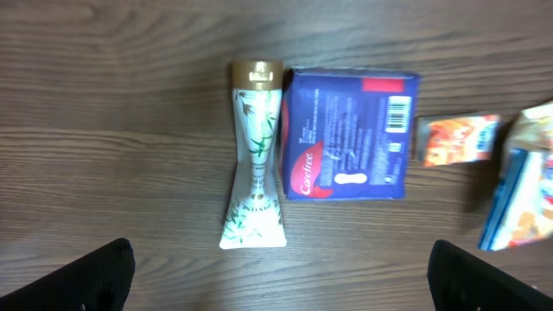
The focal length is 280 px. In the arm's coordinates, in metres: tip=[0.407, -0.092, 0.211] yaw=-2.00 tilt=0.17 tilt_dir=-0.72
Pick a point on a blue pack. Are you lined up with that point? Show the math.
Blue pack: pixel (348, 106)
Going straight down, the gripper lands at: (267, 138)
Error right in the image ≈ 0.071 m
Error up in the image ≈ 0.032 m
Image right, in the arm's axes = (cos(yaw), sin(yaw)) = (cos(-2.00), sin(-2.00)) = (-0.416, -0.909)
Image up, in the arm's axes = (-sin(yaw), cos(yaw)) = (0.909, -0.416)
Move = error right × image right + error up × image up = 0.071 × (-0.416, -0.909) + 0.032 × (0.909, -0.416) = (0.000, -0.078) m
Target = tip + move = (0.407, -0.092) + (0.000, -0.078) = (0.407, -0.170) m
Distance to move = √(0.000² + (-0.078)²) = 0.078 m
Lined up (within 0.02 m)? 0.078 ≥ 0.02, so no
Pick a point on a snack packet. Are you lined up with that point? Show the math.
Snack packet: pixel (519, 225)
Going straight down, the gripper lands at: (267, 138)
Error right in the image ≈ 0.261 m
Error up in the image ≈ -0.087 m
Image right, in the arm's axes = (cos(yaw), sin(yaw)) = (cos(-2.00), sin(-2.00)) = (-0.416, -0.909)
Image up, in the arm's axes = (-sin(yaw), cos(yaw)) = (0.909, -0.416)
Move = error right × image right + error up × image up = 0.261 × (-0.416, -0.909) + (-0.087) × (0.909, -0.416) = (-0.188, -0.201) m
Target = tip + move = (0.407, -0.092) + (-0.188, -0.201) = (0.219, -0.293) m
Distance to move = √((-0.188)² + (-0.201)²) = 0.275 m
Lined up (within 0.02 m)? 0.275 ≥ 0.02, so no
